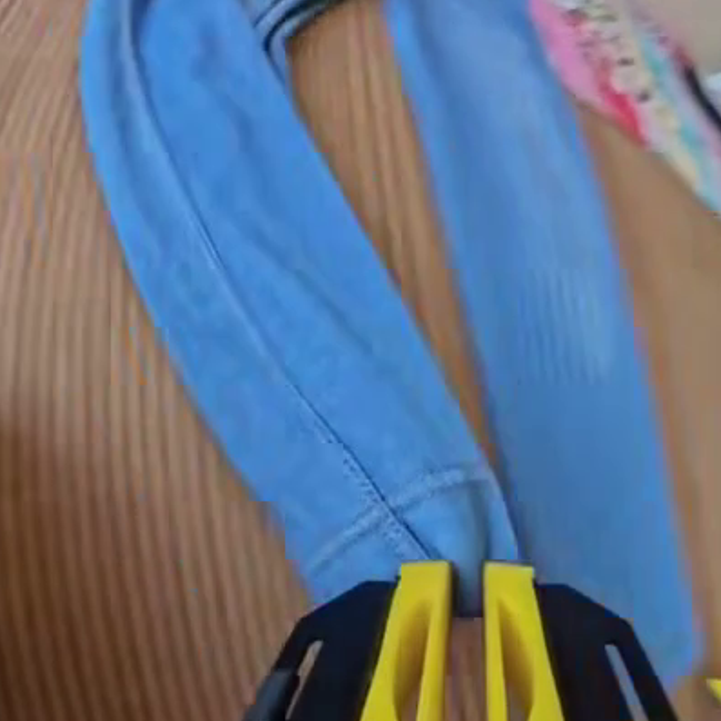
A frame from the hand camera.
real distance the point at (x=48, y=325) to the point at (x=582, y=465) (m):
0.394
the point at (x=202, y=267) distance from viewpoint (m):
0.294
the point at (x=48, y=325) range from camera (m):
0.263
the point at (x=582, y=465) camera range (m):
0.401
the point at (x=189, y=389) distance to camera (m):
0.284
the point at (x=462, y=262) / the point at (x=189, y=389) distance (m):
0.233
nearest pick (the point at (x=340, y=182), the point at (x=529, y=267)):
point at (x=340, y=182)
the point at (x=462, y=262) depth value (m):
0.416
